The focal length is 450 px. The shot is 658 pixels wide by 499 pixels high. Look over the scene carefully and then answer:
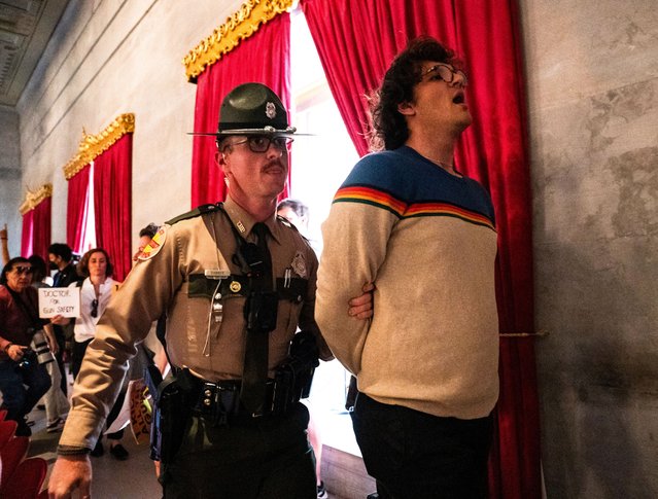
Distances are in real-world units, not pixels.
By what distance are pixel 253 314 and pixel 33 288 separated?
3855mm

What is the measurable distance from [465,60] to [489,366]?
4.84 ft

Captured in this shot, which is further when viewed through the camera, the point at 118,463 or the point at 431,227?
the point at 118,463

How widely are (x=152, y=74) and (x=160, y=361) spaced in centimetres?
395

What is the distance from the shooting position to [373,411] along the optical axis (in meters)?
1.14

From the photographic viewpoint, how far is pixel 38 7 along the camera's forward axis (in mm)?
9047

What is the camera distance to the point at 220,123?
1468 mm

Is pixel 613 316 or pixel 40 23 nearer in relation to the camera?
pixel 613 316

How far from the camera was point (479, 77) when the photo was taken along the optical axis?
1953 mm

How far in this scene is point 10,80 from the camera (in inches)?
488

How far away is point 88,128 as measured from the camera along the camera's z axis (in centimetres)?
835

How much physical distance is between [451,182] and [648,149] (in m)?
0.88

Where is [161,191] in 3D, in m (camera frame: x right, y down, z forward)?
(-1.95, -0.67, 5.23)

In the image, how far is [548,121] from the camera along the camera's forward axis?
6.01 feet

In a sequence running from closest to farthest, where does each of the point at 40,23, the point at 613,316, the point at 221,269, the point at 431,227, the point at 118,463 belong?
1. the point at 431,227
2. the point at 221,269
3. the point at 613,316
4. the point at 118,463
5. the point at 40,23

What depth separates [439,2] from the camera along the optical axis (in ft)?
7.14

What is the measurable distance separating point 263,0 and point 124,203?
147 inches

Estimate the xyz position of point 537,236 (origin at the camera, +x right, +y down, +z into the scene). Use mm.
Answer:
(848, -55, 1835)

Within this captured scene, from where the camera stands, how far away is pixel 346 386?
3.18 metres

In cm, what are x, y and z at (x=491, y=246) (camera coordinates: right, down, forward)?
(45, -1, 124)

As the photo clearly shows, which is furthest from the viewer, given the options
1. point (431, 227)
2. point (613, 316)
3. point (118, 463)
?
point (118, 463)

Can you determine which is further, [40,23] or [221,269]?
[40,23]

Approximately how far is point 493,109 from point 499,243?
0.57 m
